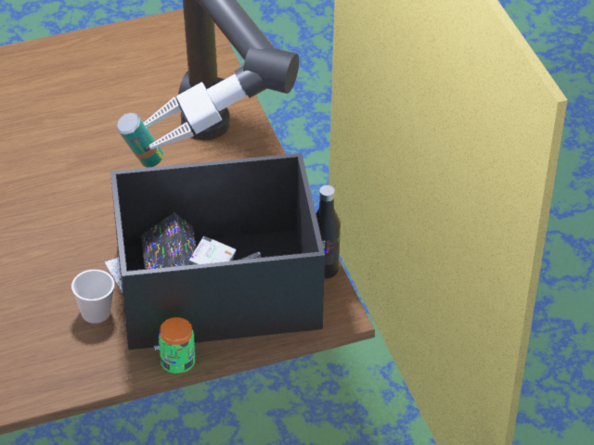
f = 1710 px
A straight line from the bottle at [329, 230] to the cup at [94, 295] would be 0.51 m long.
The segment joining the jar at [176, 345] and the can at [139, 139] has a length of 0.45 m.
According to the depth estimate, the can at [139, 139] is 3.53 m from the camera.
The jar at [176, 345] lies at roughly 3.37 m from the camera.
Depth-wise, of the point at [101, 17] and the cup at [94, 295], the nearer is the cup at [94, 295].
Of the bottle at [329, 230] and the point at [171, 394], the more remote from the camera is the point at [171, 394].
